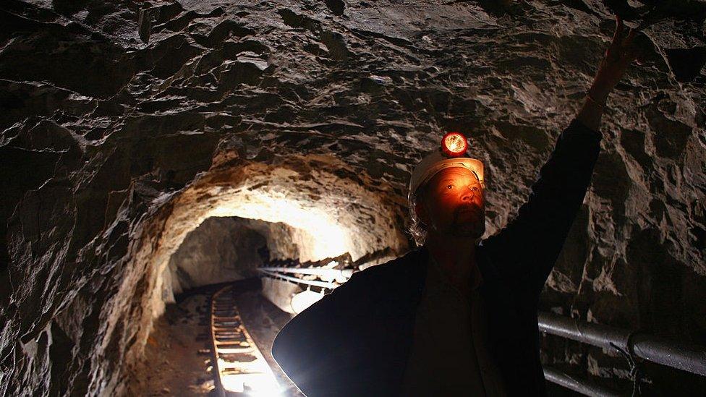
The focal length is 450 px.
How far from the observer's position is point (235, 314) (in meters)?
11.7

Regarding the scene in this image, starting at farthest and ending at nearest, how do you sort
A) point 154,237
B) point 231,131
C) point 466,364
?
point 154,237
point 231,131
point 466,364

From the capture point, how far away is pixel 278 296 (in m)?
12.0

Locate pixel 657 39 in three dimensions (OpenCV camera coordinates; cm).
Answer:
(131, -68, 194)

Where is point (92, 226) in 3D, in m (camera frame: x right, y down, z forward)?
(-1.97, 0.21, 3.41)

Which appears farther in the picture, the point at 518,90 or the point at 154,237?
the point at 154,237

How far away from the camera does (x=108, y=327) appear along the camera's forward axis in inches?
191

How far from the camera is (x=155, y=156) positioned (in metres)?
3.94

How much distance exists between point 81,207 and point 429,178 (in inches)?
102

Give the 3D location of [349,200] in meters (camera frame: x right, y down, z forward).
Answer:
(-0.05, 0.03, 5.97)

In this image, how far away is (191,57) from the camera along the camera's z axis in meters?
2.85

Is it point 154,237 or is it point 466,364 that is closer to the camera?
point 466,364

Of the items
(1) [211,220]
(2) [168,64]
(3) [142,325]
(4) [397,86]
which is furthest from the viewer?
(1) [211,220]

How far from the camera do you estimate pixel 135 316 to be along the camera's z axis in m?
6.52

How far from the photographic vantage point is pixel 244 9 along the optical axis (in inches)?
99.3

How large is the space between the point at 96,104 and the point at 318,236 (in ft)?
20.0

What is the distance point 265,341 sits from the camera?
29.8ft

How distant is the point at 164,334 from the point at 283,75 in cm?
772

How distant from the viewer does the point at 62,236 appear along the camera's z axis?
298 centimetres

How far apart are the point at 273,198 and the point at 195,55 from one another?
4.22 m

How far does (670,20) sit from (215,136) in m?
3.47

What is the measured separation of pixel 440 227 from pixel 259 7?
5.42 ft
